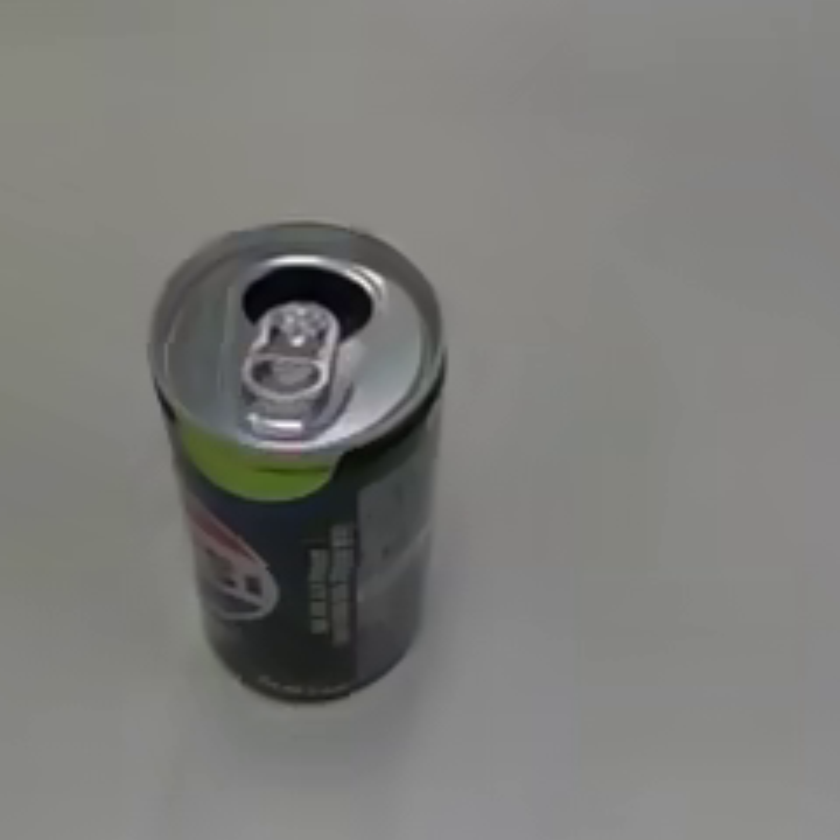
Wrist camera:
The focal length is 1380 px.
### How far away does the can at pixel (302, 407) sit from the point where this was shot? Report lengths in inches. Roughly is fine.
Approx. 9 inches.

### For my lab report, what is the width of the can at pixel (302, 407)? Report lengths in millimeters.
Approx. 47 millimeters.

